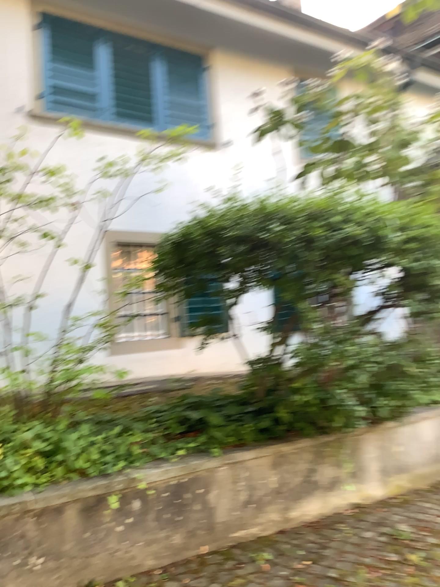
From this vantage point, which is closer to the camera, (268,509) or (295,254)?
(295,254)

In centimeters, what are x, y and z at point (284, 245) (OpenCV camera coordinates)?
(34, -22, 254)

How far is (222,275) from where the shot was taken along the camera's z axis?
112 inches

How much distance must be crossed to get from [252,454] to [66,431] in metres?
1.08

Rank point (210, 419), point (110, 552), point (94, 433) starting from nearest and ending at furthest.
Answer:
point (110, 552)
point (94, 433)
point (210, 419)

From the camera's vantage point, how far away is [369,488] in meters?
3.39

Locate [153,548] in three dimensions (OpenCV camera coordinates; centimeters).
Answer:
(-34, 134, 251)

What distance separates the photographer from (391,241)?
267 cm

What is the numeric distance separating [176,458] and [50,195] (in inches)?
62.4

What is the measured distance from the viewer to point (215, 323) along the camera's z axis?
3.47m

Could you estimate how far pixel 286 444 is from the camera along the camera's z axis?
304cm

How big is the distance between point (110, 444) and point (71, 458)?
10.2 inches

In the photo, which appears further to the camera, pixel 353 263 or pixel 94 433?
pixel 94 433

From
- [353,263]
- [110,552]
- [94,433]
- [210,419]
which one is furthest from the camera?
[210,419]

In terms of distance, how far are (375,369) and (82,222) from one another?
2.02m

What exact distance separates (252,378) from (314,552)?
1.03 meters

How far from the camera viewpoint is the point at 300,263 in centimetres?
256

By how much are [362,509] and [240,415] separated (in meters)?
1.00

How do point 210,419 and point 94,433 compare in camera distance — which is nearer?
point 94,433

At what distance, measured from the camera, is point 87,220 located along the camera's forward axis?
10.1 ft

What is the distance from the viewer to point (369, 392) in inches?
115

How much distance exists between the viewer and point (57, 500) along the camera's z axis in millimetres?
2260

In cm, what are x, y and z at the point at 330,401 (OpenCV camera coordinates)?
(63, 65, 277)
